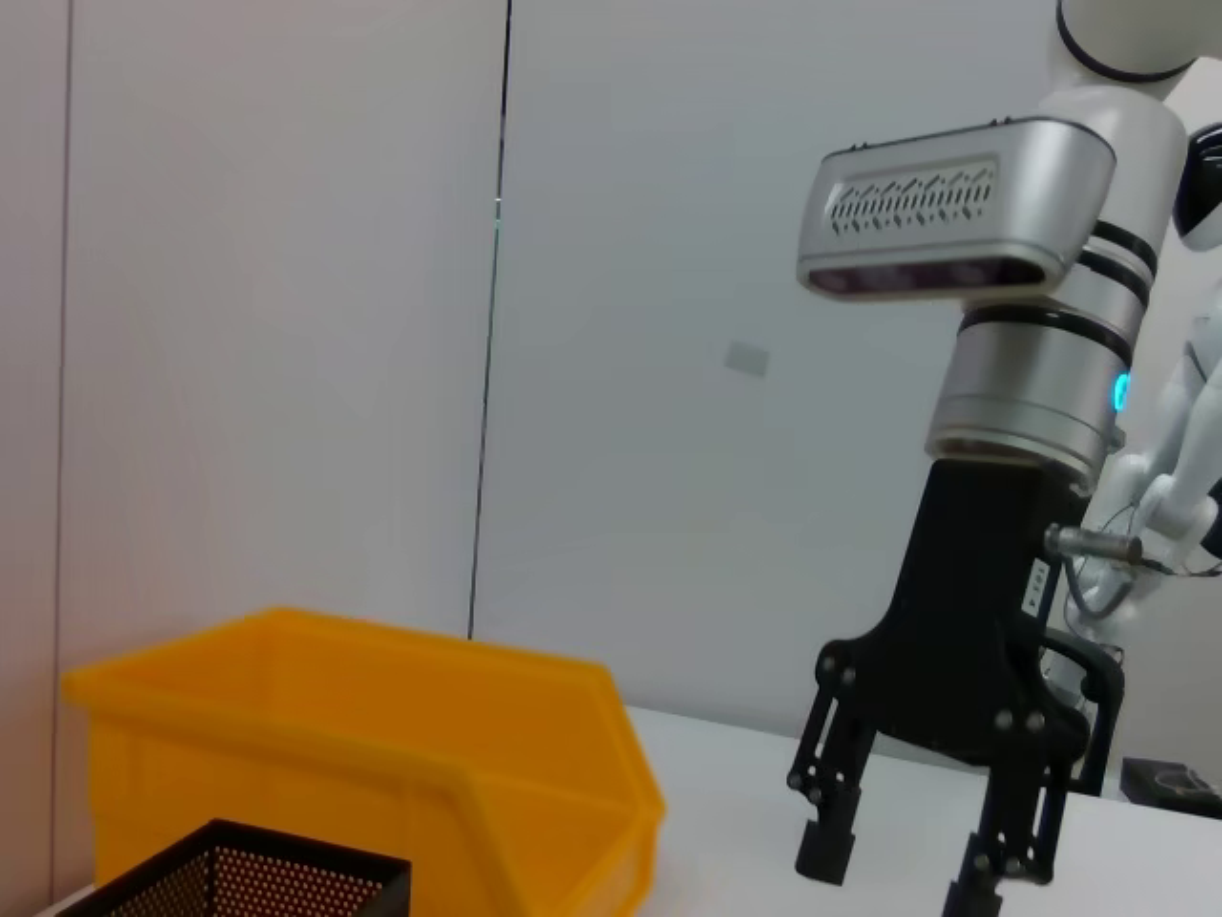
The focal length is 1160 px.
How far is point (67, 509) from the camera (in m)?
0.52
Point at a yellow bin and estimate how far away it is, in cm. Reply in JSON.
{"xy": [455, 797], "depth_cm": 40.8}
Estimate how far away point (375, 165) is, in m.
0.71
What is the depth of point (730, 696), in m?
0.84
